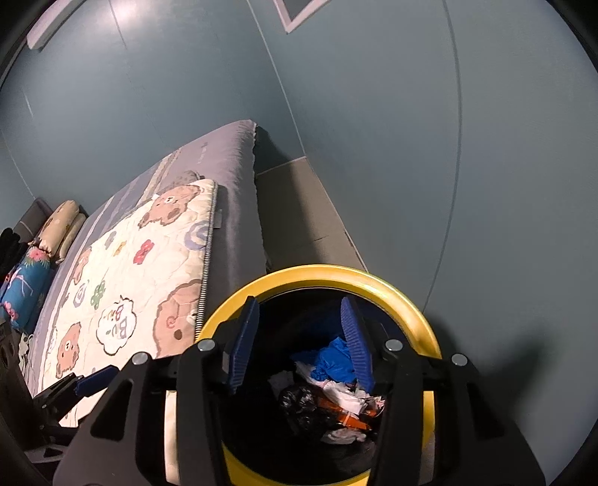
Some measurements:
Q1. Say the depth of the black bag at (299, 399). In cm, please. Use a full sentence.
A1. From the lens, the black bag at (299, 399) is about 29.7 centimetres away.

Q2. So which is further, pixel (360, 200) or pixel (332, 94)? Use a full sentence.
A2. Measured from the camera, the farther of pixel (360, 200) and pixel (332, 94) is pixel (360, 200).

Q3. Taking depth into account, what's the distance between pixel (125, 160) and the cartoon bear quilt at (124, 285) in cm? Use a full sentence.
A3. Measured point to point, pixel (125, 160) and the cartoon bear quilt at (124, 285) are 151.2 centimetres apart.

Q4. Is the cartoon bear quilt at (124, 285) less than 20 centimetres out from the lens?
A4. no

Q5. Camera-to-pixel (289, 212) range in cm? Use a full sentence.
A5. Pixel (289, 212) sits 128.5 centimetres from the camera.

Q6. what depth is pixel (403, 100) at
In cm, please. Use a full sentence.
A6. Judging by eye, pixel (403, 100) is 21.7 centimetres from the camera.

